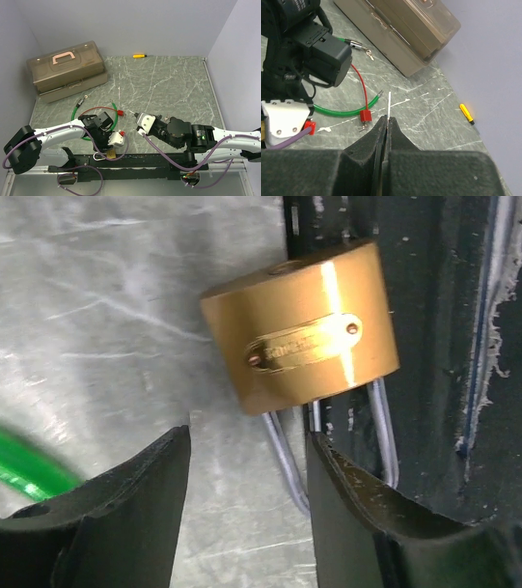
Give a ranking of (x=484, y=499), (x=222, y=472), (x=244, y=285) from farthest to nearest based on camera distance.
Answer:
(x=484, y=499) → (x=222, y=472) → (x=244, y=285)

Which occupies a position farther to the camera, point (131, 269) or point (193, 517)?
point (193, 517)

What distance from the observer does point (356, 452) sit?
0.577 ft

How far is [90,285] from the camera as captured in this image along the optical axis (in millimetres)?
131

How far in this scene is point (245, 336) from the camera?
0.131 m

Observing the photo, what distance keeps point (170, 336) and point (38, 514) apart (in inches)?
3.16

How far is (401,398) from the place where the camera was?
0.550 feet

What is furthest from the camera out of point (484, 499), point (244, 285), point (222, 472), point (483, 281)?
point (484, 499)

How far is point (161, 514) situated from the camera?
0.108 m

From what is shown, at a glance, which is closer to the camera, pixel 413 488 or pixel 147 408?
pixel 147 408

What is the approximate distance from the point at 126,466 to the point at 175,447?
0.021 m

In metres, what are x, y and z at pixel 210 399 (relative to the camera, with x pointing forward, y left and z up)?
(0.156, 0.019, -0.003)

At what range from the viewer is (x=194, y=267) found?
0.134 meters

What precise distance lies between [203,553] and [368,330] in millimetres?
124

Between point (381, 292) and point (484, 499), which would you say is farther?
point (484, 499)

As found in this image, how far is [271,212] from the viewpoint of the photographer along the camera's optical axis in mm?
130

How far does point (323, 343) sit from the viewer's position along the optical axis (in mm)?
132

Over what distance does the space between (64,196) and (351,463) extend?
4.36 inches

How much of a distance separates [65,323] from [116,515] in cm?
8.3

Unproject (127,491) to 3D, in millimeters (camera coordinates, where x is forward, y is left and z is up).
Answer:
(88, 28, -21)

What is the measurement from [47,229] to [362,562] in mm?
123

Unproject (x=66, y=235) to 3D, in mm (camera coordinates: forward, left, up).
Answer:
(124, 58, 47)

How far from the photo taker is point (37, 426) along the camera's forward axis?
0.488 feet
